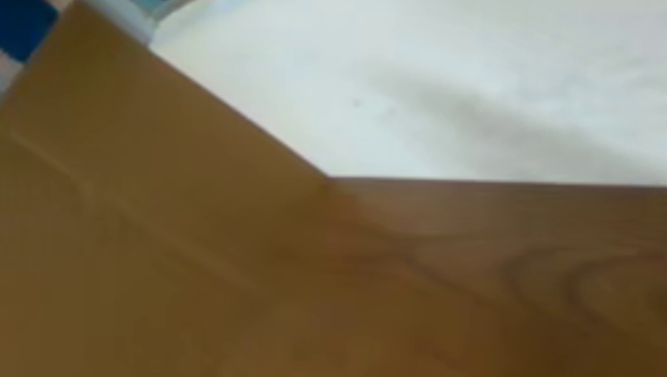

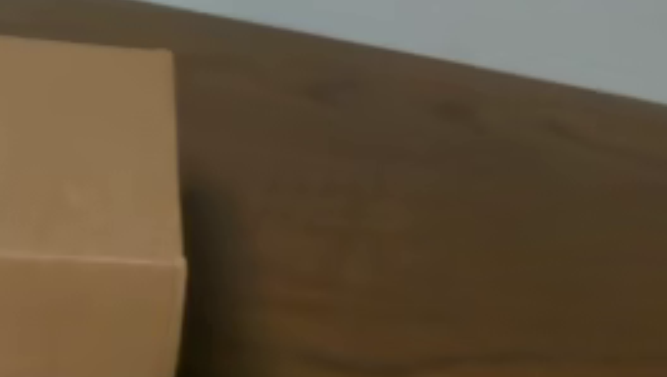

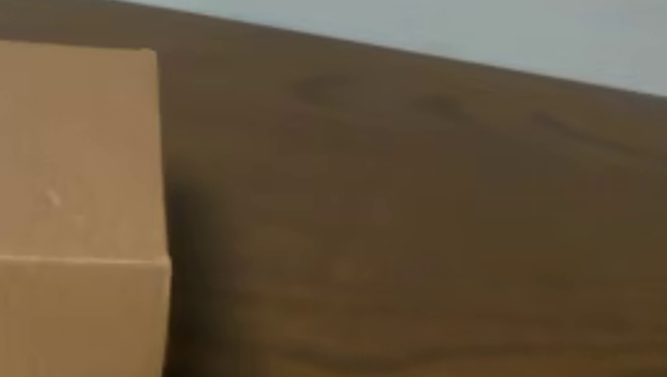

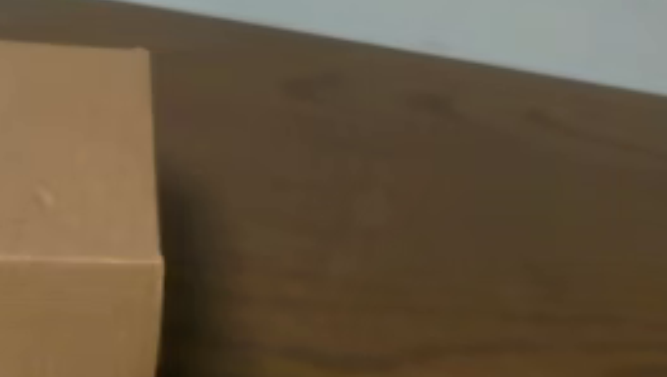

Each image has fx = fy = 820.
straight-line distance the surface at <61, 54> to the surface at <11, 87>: 3.2 centimetres
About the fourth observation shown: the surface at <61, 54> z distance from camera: 30.3 centimetres
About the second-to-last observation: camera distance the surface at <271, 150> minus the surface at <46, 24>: -7.9 centimetres
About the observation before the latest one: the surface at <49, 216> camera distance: 22.1 centimetres
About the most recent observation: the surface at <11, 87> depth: 27.6 centimetres
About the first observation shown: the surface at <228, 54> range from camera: 103.0 centimetres
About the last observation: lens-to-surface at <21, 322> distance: 21.4 centimetres
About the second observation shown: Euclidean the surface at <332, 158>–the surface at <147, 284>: 26.9 centimetres
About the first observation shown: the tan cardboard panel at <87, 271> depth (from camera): 117.1 centimetres
